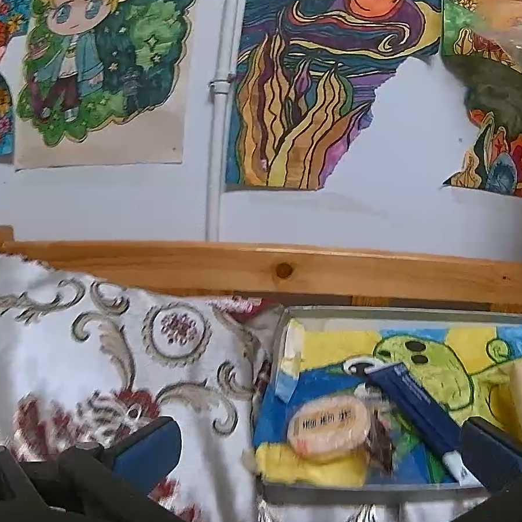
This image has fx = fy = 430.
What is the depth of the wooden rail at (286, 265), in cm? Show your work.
Real size: about 6.0 cm
Edge pixels: (285, 295), (288, 245)
Apparent size = sqrt((288 - 285)^2 + (295 - 245)^2) = 50 px
Depth = focal length * real size / apparent size = 430 * 6.0 / 50 = 51.6 cm
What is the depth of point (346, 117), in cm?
50.7
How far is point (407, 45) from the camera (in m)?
0.476
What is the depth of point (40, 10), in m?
0.393
